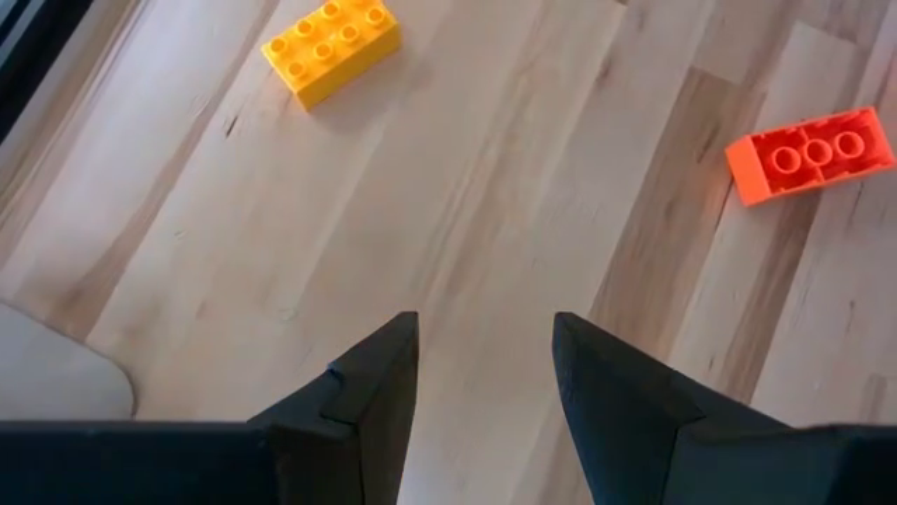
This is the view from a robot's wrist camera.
Prompt: I want to know how far the orange-red block at (812, 152) is from the camera. Round it. Reply in plain English.
Response: Estimated at 22 centimeters.

Prompt: what's the forward distance to the yellow block at (332, 48) from the fingertips along the gripper's pointing direction
Round it. Reply in plain English.
Response: 15 centimeters along the approach axis.

Prompt: I'm the arm. In my wrist camera, how far is the orange-red block at (812, 152) above or below where I'm pointing? Round it. Reply in plain English.
Response: Around 3 centimeters up, I think.

